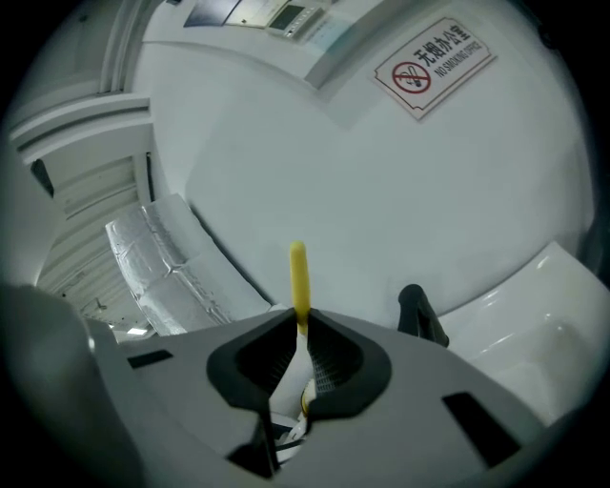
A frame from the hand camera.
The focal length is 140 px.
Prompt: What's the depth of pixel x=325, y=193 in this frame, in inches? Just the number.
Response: 11.3

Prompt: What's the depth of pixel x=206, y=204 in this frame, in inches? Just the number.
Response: 19.5

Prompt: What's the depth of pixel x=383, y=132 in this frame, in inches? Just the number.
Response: 7.6

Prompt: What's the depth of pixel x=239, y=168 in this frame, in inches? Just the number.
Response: 13.9

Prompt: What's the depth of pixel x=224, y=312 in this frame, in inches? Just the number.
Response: 16.9

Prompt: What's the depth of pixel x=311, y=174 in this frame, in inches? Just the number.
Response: 11.1

